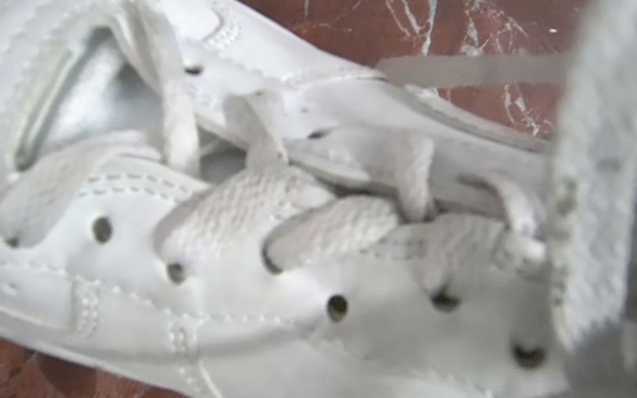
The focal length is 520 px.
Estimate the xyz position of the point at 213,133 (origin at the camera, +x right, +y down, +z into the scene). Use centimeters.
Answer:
(-1.8, -1.0, 8.7)

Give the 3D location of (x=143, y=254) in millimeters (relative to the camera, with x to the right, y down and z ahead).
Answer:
(-28, 8, 79)

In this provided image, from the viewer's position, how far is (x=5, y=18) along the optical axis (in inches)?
3.48

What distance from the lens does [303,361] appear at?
0.08m

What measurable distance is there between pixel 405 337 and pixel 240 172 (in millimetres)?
34

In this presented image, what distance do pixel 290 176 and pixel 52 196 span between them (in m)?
0.04

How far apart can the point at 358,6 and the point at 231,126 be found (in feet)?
0.39

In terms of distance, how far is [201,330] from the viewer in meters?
0.08

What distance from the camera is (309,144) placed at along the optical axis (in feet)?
0.29

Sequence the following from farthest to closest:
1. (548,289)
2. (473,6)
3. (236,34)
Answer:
(473,6)
(236,34)
(548,289)

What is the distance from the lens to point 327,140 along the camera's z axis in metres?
0.09

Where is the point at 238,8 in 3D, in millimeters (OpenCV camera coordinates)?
(-17, -36, 112)

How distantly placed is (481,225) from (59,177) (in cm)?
6.2

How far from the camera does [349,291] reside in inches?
3.04

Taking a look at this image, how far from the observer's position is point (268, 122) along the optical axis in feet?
0.29

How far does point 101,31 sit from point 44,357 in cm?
9.1

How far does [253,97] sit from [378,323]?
41 millimetres

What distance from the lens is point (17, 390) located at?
0.13 metres

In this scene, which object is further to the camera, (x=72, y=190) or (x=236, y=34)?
(x=236, y=34)

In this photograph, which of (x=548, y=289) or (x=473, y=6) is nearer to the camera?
(x=548, y=289)

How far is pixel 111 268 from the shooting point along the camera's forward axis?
8.0 centimetres

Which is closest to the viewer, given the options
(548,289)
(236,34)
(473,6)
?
(548,289)
